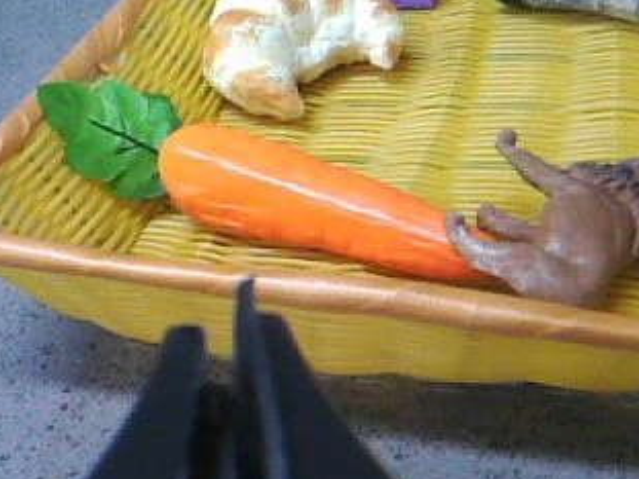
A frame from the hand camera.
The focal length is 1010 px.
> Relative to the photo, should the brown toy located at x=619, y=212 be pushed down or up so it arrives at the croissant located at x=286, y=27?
up
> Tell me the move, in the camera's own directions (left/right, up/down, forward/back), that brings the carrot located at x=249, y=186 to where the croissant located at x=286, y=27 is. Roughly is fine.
2 cm right, 7 cm up and 9 cm forward
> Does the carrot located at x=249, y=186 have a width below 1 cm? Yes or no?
no
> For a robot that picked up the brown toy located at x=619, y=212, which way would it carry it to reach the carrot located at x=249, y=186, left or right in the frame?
left
